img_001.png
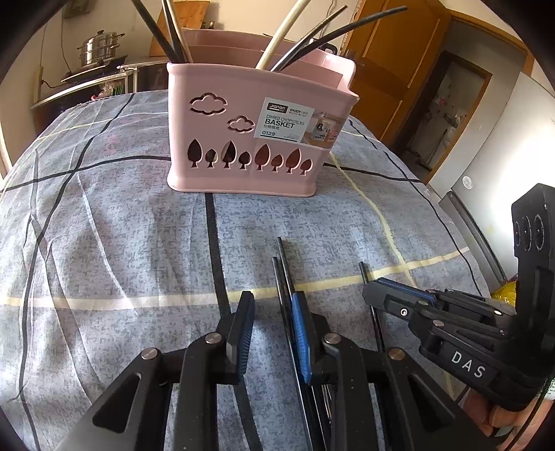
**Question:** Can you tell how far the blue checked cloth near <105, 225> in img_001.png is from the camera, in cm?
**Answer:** about 12.6 cm

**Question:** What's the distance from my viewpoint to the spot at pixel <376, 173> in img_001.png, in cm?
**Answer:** about 28.9 cm

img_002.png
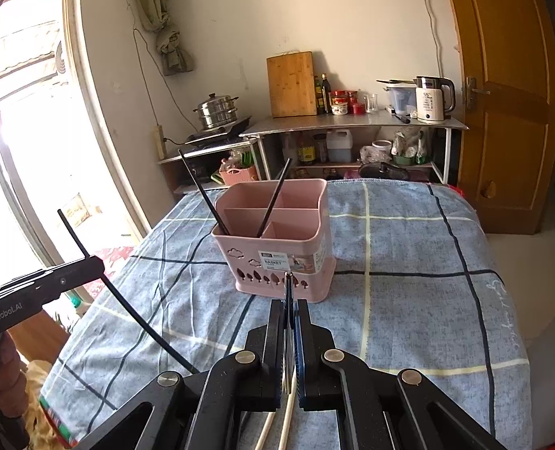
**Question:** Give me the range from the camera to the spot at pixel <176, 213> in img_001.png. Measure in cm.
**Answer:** about 15.3 cm

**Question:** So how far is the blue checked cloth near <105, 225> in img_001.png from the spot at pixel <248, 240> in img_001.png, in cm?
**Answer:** about 11.7 cm

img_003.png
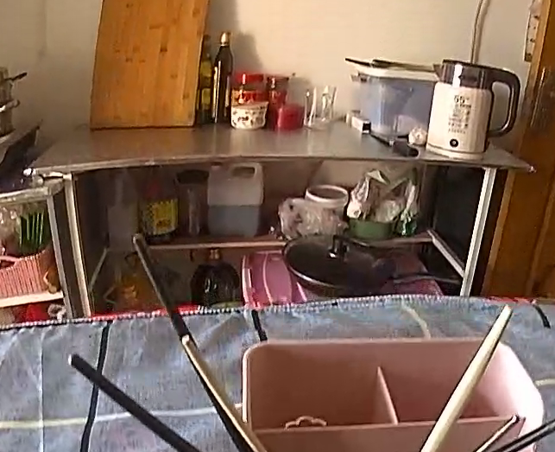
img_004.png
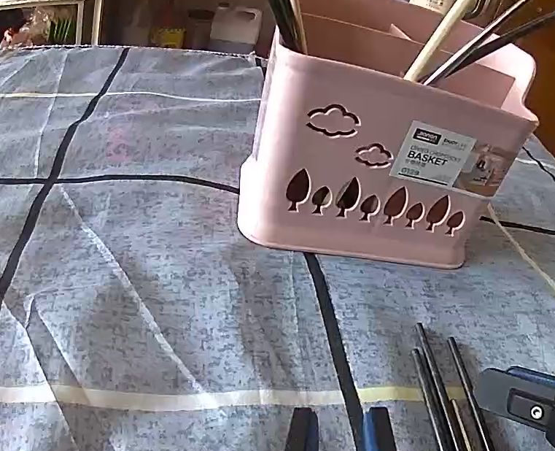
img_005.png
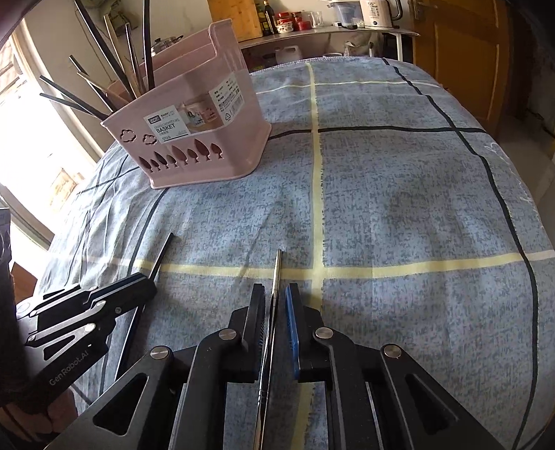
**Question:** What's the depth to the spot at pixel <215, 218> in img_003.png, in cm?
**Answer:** about 156.8 cm

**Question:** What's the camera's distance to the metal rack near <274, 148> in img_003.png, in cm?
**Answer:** about 126.0 cm

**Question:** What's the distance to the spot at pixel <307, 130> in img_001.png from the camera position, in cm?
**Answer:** about 15.2 cm

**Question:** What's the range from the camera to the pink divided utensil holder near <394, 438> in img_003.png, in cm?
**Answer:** about 24.3 cm

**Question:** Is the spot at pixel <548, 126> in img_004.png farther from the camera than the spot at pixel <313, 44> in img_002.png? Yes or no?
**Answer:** yes

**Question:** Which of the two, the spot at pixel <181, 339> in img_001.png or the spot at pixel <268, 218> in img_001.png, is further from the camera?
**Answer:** the spot at pixel <268, 218> in img_001.png

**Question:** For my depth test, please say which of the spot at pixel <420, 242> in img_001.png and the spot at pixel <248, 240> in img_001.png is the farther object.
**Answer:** the spot at pixel <420, 242> in img_001.png

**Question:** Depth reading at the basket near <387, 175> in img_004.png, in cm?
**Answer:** about 23.6 cm

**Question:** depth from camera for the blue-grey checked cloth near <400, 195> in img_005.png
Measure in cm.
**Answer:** about 14.2 cm

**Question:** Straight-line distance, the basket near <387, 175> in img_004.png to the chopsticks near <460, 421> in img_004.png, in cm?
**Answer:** about 13.2 cm

